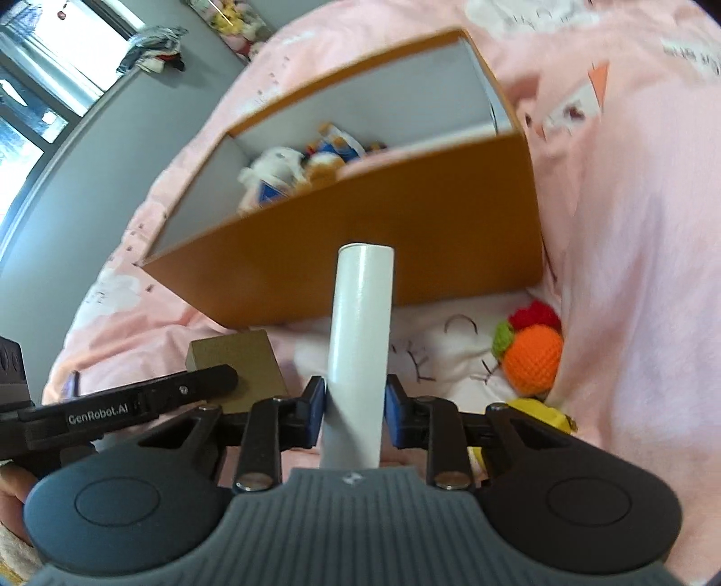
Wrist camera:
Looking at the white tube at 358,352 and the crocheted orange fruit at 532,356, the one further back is the crocheted orange fruit.
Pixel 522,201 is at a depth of 6 inches.
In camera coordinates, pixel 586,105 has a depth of 7 inches.
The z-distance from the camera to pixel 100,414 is 5 inches.
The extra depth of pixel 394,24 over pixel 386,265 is 8 inches.
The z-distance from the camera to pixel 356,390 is 5 inches.
